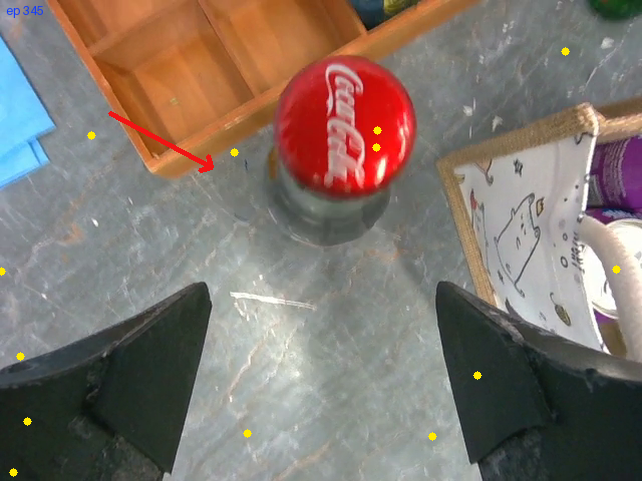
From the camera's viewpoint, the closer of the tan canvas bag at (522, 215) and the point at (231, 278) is the tan canvas bag at (522, 215).
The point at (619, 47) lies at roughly 32 centimetres from the camera.
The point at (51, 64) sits 30 centimetres from the camera.
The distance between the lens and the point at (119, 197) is 31 centimetres.
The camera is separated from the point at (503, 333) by 10 centimetres.
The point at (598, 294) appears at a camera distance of 21 centimetres.
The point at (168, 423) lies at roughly 11 centimetres from the camera.
